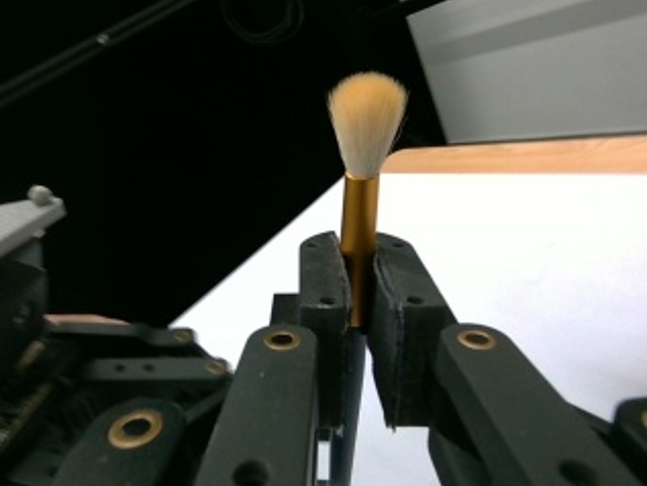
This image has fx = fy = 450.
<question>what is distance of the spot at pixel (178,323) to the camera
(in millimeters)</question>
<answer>About 538 millimeters from the camera.</answer>
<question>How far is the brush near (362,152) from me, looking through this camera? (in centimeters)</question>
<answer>Looks like 8.7 centimeters.</answer>
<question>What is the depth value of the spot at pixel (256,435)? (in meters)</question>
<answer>Roughly 0.051 meters from the viewpoint.</answer>
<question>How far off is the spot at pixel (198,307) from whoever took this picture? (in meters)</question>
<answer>It's about 0.549 meters away.</answer>
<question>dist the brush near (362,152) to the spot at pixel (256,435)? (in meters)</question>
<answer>Approximately 0.056 meters.</answer>
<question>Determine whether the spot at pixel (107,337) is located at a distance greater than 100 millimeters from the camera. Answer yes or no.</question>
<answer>Yes.</answer>
